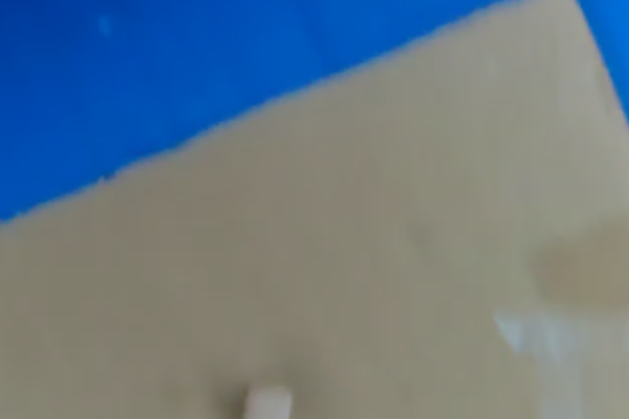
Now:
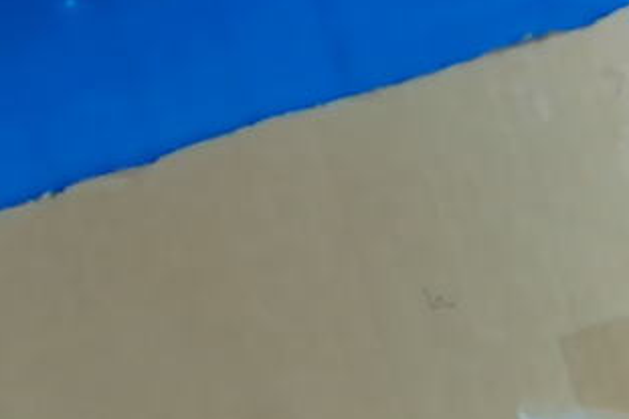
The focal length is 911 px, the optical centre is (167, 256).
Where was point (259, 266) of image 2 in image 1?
[273, 214]
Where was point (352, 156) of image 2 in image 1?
[341, 120]
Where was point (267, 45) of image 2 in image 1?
[265, 37]
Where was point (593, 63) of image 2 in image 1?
[532, 27]
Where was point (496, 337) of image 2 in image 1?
[472, 256]
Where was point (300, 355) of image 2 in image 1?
[312, 283]
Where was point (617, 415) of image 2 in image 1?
[579, 313]
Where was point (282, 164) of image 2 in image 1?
[284, 131]
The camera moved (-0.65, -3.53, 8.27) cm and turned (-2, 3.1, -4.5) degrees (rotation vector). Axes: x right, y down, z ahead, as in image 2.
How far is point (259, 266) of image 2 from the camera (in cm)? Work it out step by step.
Match in image 1: (273, 214)
Lens distortion: small
With the camera's turn undone = (273, 214) rotated by (2, -3.1, 4.5) degrees = (228, 189)
Shift in y = 189 − 266 = -77 px
Pixels from centre = 189 − 256 = -67 px
Depth = (focal length × move down − pixels from centre × move ahead) / shift = (911 × (-3.53) − (-67) × 8.27) / (-77) = (-3215.83 − (-554.09)) / (-77) = -2661.74 / (-77) = 34.6 cm
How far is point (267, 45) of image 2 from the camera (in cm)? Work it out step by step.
Match in image 1: (265, 37)
Lens distortion: small
With the camera's turn undone = (265, 37) rotated by (2, -3.1, 4.5) degrees = (234, 11)
Shift in y = 11 − 45 = -34 px
Pixels from centre = 11 − 256 = -245 px
Depth = (focal length × move down − pixels from centre × move ahead) / shift = (911 × (-3.53) − (-245) × 8.27) / (-34) = (-3215.83 − (-2026.15)) / (-34) = -1189.68 / (-34) = 35.0 cm
